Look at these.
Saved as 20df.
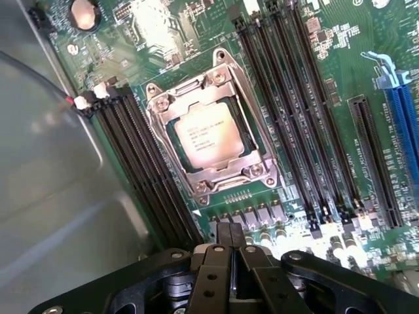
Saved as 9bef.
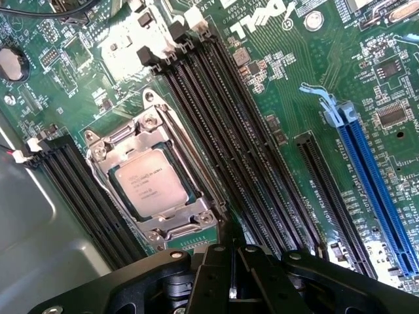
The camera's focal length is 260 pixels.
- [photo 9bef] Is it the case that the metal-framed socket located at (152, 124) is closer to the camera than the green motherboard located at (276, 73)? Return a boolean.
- False
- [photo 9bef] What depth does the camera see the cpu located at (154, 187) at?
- ~166 millimetres
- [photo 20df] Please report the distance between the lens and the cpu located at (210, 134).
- ~183 millimetres
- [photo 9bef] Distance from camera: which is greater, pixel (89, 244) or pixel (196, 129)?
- Pixel (89, 244)
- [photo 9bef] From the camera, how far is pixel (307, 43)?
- ~120 millimetres
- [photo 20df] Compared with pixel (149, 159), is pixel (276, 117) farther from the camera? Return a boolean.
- False
